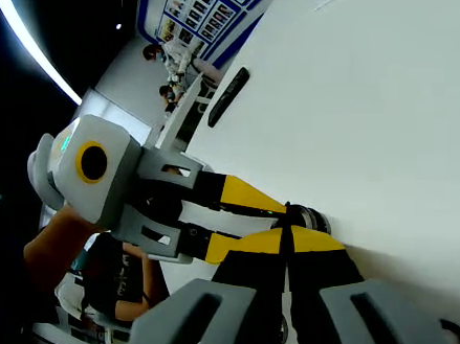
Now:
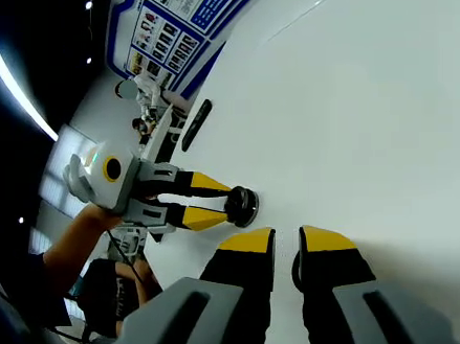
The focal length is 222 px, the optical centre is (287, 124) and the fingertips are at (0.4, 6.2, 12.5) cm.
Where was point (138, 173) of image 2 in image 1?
[138, 167]
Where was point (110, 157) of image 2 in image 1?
[89, 145]
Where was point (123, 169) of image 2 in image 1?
[111, 164]
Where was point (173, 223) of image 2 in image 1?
[189, 254]
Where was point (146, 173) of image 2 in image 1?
[149, 168]
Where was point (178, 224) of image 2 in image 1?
[197, 256]
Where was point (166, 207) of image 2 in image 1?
[178, 229]
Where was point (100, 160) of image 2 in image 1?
[71, 151]
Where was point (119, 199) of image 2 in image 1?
[106, 207]
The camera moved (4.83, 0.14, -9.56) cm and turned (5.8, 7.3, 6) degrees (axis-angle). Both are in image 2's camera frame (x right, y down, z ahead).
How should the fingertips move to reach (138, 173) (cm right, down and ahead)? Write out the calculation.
Same point in image 1: (138, 167)
Lens distortion: too large to triangulate
Depth: about 22.0 cm
Right of the camera: about -17.9 cm
Down from the camera: about 5.9 cm
From the fingertips = (right, down, depth) - fingertips = (-17.9, 5.9, 22.0) - (0.4, 6.2, 12.5) = (-18.3, -0.3, 9.5) cm
Would the fingertips close on that exact spot? no
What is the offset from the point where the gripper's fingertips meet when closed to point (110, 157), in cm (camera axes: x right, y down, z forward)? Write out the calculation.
Same point in image 1: (89, 145)
Lens distortion: large, but it has little effect on this depth
Without the rotation = (89, 145) rotated by (-5.8, -7.3, -6) degrees = (31, 198)
Shift in x = 31 - 110 = -79 px
Pixels from centre = 31 - 287 = -256 px
Depth = (focal length * move right - pixels from centre * move ahead) / shift = (222 * 4.83 - (-256) * (-9.56)) / (-79) = (1072.26 - 2447.36) / (-79) = -1375.1 / (-79) = 17.4 cm
Right of the camera: about -18.3 cm
Down from the camera: about 3.5 cm
From the fingertips = (right, down, depth) - fingertips = (-18.3, 3.5, 17.4) - (0.4, 6.2, 12.5) = (-18.7, -2.7, 4.9) cm
Would the fingertips close on that exact spot? no
